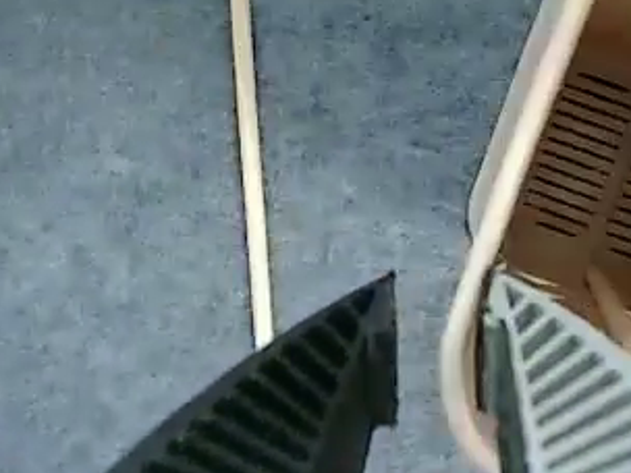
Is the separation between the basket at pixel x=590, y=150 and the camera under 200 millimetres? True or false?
false
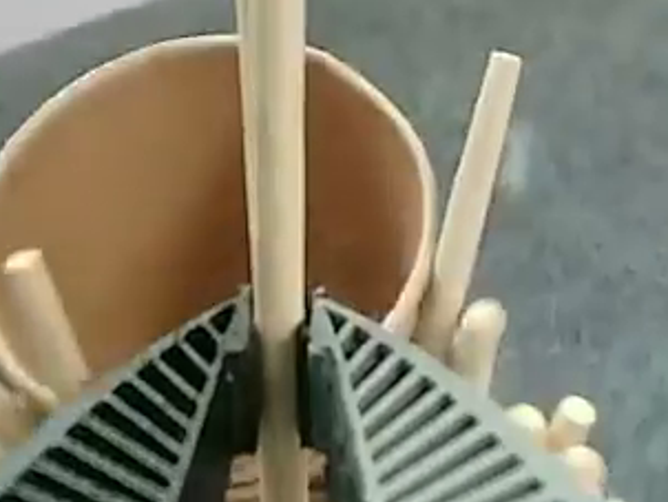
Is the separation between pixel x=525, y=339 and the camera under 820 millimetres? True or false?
true
